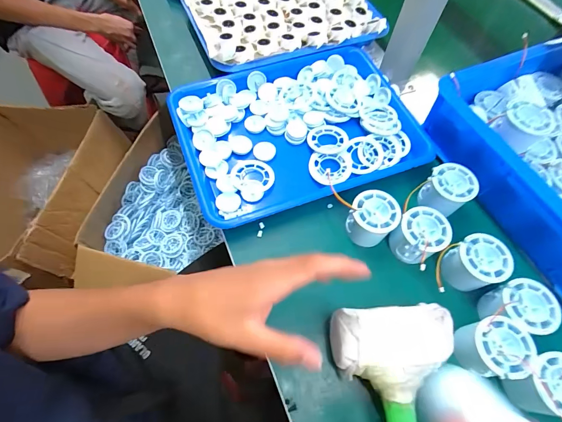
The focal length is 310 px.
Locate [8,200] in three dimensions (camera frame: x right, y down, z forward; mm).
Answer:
(-917, -36, 1054)

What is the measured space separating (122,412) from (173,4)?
2.244 feet

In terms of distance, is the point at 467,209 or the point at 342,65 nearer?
the point at 467,209

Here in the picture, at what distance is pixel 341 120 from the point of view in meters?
0.480

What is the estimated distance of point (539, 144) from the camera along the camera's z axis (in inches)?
16.38

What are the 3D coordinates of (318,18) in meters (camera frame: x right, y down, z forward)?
(0.067, -0.341, 0.556)

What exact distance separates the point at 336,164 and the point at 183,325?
0.940 ft

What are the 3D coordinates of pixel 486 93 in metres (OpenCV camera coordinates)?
(0.296, -0.169, 0.450)

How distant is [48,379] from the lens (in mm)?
331

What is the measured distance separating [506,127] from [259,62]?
35.8 centimetres

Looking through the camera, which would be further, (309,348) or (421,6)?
(421,6)

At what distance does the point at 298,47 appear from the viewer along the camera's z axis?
53.1cm

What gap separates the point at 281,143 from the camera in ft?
1.516

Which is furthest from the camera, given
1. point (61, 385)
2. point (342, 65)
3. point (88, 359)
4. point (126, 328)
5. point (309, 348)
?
point (342, 65)

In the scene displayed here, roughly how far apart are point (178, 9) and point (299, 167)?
42.0 cm

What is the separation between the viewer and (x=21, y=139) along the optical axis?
0.975 m

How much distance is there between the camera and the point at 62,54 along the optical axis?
81.0 centimetres

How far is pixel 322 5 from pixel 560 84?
40.5cm

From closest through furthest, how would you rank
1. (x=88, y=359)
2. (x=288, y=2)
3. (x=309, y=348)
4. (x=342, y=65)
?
1. (x=309, y=348)
2. (x=88, y=359)
3. (x=342, y=65)
4. (x=288, y=2)

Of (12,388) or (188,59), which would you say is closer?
(12,388)

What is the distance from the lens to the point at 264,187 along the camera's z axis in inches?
16.54

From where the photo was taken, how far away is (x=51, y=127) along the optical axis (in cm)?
95.9

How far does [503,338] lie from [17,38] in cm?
121.0
